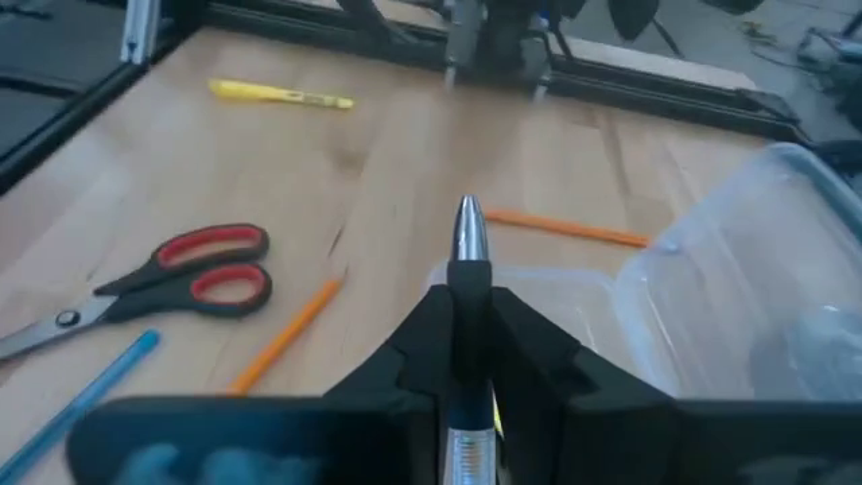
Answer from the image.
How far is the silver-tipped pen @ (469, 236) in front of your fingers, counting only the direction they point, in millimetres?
7mm

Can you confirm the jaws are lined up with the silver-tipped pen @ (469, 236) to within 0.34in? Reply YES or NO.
NO

